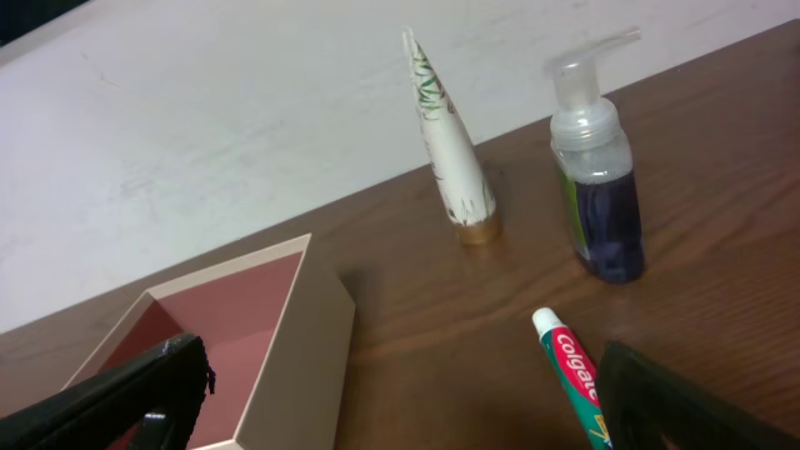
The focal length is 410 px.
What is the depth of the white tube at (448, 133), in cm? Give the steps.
Physical span ≈ 3.8 cm
Opposite edges: (425, 144), (465, 127)
Span in the image = √((465 − 425)² + (144 − 127)²) = 43 px
Distance = focal length × physical span / span in the image = 410 × 3.8 / 43 = 36.2 cm
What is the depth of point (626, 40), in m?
0.537
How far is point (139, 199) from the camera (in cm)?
62.8
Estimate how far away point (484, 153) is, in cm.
57.6
